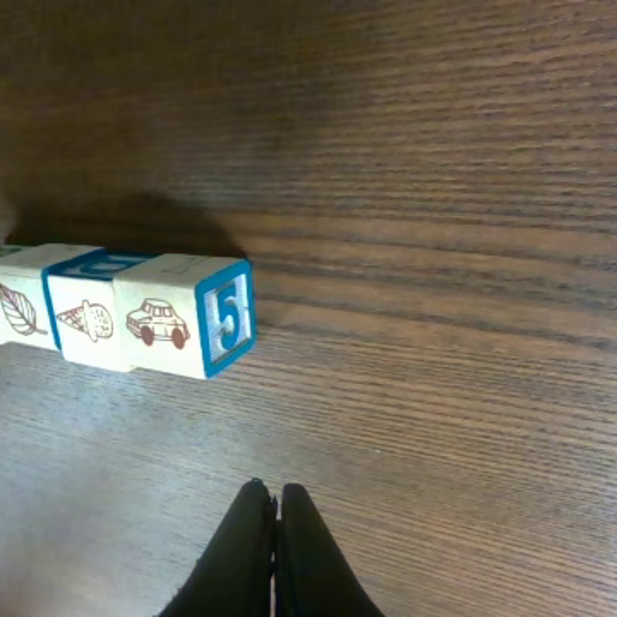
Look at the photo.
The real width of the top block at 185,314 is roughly 1.6 inches.
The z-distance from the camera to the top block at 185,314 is 6.1 inches.
